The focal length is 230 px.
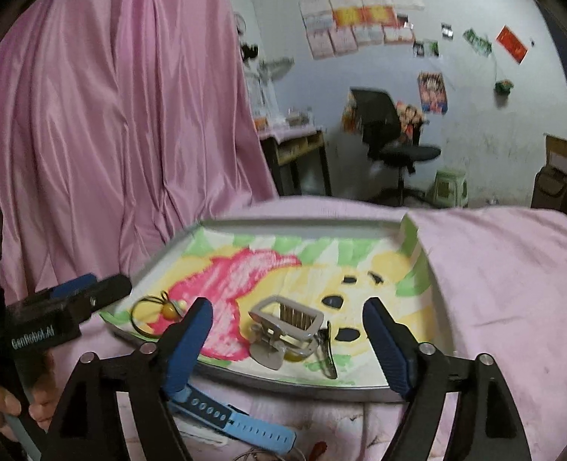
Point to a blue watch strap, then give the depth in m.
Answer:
(246, 425), 0.115 m

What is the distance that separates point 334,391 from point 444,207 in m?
1.914

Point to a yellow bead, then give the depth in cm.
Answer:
(169, 311), 22.2 cm

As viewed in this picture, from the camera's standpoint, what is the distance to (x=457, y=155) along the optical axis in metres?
1.515

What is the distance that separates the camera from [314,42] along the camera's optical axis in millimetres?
1546

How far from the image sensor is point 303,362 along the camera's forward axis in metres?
0.167

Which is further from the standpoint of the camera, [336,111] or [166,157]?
[336,111]

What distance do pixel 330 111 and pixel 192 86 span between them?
1.312 meters

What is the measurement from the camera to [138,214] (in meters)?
0.715

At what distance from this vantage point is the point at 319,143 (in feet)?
5.672

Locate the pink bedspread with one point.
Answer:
(511, 287)

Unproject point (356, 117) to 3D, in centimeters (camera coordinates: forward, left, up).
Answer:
(175.0, -62.1, 96.9)

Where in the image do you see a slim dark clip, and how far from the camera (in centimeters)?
(329, 353), 16.6 centimeters

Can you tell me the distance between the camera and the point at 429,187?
68.34 inches

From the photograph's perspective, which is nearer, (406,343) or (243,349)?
(406,343)

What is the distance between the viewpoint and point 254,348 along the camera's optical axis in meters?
0.177

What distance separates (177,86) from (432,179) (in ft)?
6.508

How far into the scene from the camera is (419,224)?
0.403 metres

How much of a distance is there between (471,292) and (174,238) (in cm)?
42.1

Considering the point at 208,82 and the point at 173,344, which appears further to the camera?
the point at 208,82

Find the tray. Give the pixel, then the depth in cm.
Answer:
(284, 385), 12.8 cm

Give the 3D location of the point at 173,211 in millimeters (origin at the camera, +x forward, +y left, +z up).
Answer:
(762, 392, 71)
